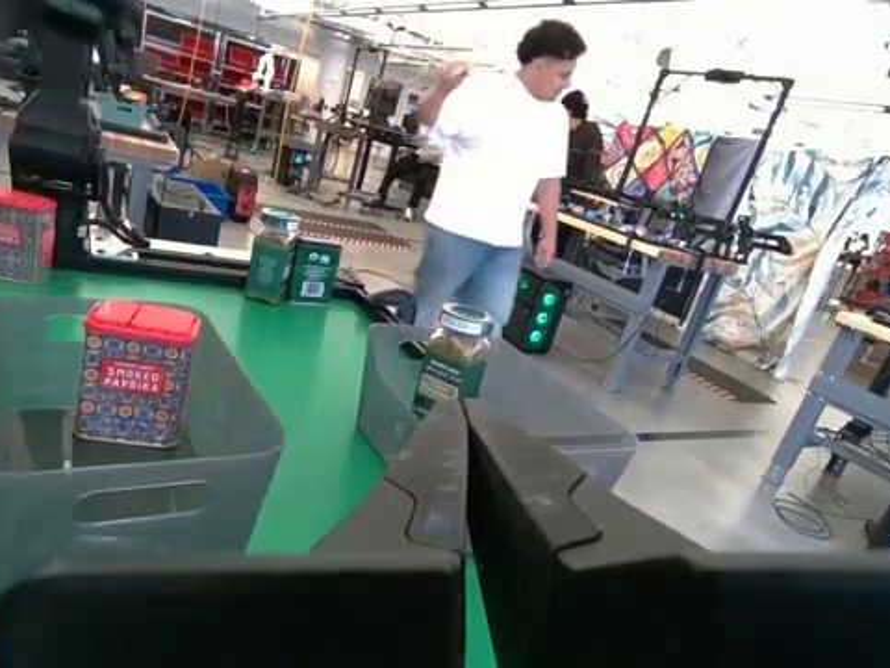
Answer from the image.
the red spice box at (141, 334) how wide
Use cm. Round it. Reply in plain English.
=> The real-world width of the red spice box at (141, 334) is close to 6 centimetres.
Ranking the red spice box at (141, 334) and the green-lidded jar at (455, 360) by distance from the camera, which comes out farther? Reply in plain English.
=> Seen from the camera, of the red spice box at (141, 334) and the green-lidded jar at (455, 360) the further one is the green-lidded jar.
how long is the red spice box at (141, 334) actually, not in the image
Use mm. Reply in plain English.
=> The real-world length of the red spice box at (141, 334) comes to approximately 91 millimetres.
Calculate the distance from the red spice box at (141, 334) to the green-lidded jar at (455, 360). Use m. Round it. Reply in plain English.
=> The 3D distance between the red spice box at (141, 334) and the green-lidded jar at (455, 360) comes to 0.24 metres.
